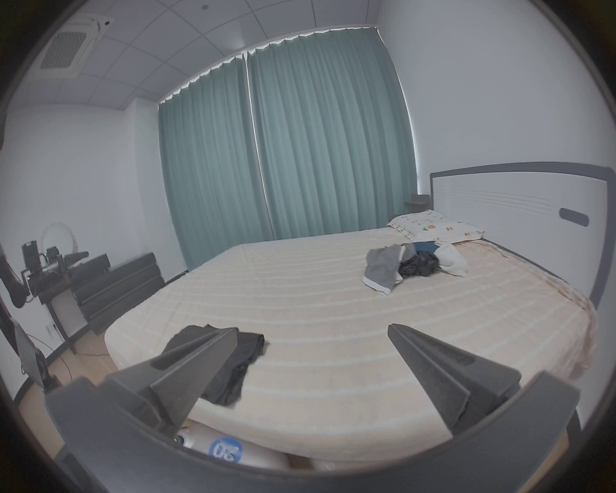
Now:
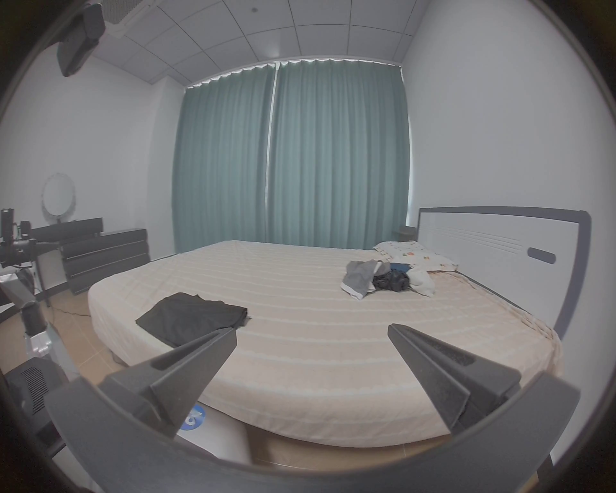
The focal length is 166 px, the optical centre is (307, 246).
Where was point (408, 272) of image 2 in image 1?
[436, 253]
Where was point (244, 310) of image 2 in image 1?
[261, 336]
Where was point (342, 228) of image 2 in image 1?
[351, 209]
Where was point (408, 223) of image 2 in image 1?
[420, 191]
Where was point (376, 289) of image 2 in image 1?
[404, 278]
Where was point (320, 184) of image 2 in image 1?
[319, 167]
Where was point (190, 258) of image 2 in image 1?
[199, 276]
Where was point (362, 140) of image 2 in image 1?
[353, 111]
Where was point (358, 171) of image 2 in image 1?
[356, 145]
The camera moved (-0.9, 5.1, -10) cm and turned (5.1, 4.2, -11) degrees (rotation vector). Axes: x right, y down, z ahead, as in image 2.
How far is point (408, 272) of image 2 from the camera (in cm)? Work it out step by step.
Match in image 1: (436, 253)
Lens distortion: too large to triangulate
Depth by eye: about 71.2 cm
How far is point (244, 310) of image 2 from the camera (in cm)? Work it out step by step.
Match in image 1: (261, 336)
Lens distortion: too large to triangulate
Depth by eye: about 48.4 cm
